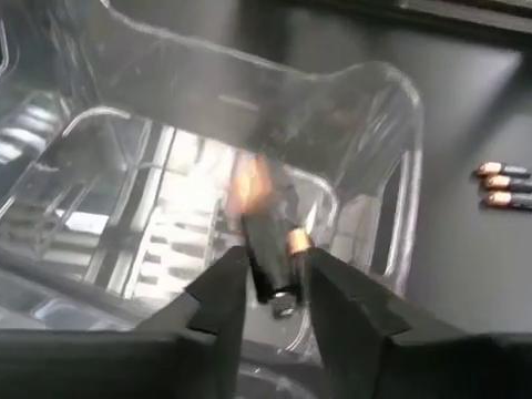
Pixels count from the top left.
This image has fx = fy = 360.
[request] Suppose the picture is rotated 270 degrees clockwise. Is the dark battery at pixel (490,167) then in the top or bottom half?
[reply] top
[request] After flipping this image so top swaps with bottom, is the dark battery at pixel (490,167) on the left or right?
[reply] right
